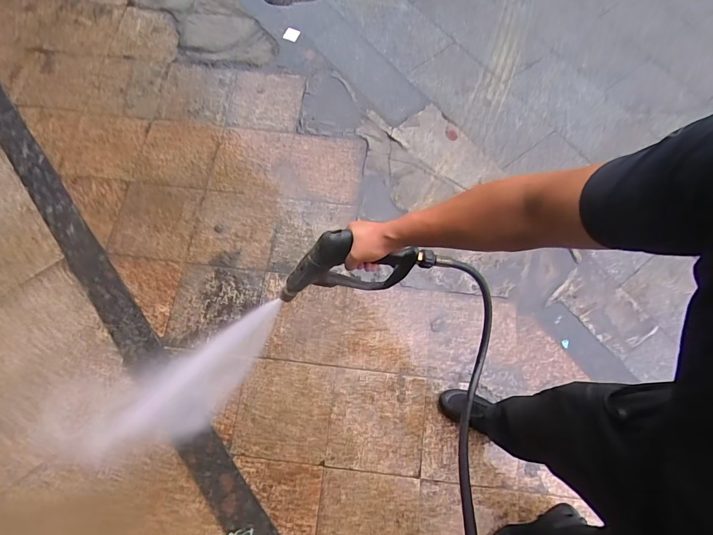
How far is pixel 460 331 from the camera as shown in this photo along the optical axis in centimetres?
139.5

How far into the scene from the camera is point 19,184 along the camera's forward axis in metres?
1.546

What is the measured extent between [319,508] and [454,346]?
2.221ft

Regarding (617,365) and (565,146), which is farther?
(565,146)

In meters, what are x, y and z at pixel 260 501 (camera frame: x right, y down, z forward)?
(-0.293, 0.715, 1.189)

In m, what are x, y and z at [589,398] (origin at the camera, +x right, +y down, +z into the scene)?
(0.387, 0.218, 0.646)

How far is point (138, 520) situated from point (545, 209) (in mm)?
1400

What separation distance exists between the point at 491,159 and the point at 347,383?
1113 mm

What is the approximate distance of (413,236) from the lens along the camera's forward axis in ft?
1.916

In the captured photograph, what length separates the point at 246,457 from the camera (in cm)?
122.5

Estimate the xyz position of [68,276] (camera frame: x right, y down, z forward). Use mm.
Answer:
(-1060, 34, 1436)

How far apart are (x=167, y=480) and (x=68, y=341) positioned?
598mm

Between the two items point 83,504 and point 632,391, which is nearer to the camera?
point 632,391

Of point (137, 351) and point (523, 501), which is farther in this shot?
point (137, 351)

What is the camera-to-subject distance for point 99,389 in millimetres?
1289

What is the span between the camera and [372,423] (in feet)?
4.178

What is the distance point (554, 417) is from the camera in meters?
0.689

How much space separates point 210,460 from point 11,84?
1.895 meters

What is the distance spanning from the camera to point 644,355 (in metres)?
1.399

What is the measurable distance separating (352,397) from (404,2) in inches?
82.45

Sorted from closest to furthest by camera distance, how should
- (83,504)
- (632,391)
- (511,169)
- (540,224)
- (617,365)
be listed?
(540,224) → (632,391) → (83,504) → (617,365) → (511,169)

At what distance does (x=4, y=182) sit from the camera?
61.17 inches

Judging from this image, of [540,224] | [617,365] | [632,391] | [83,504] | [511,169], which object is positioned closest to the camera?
[540,224]
